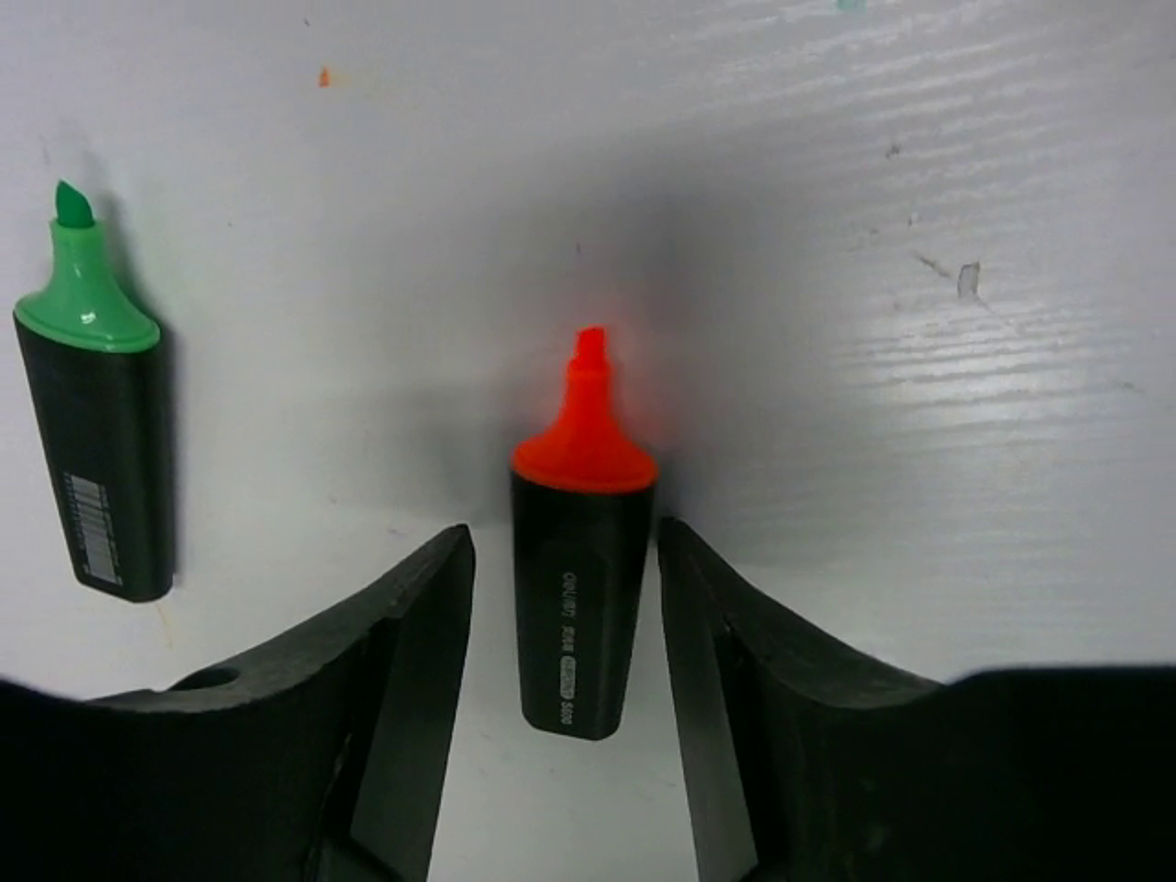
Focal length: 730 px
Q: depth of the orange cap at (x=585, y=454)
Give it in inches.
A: About 5.1 in.
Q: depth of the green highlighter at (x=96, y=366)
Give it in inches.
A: About 5.4 in.
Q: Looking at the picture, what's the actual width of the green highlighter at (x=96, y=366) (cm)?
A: About 2.6 cm.
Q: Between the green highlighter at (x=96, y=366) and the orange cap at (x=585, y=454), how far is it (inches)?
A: About 3.8 in.
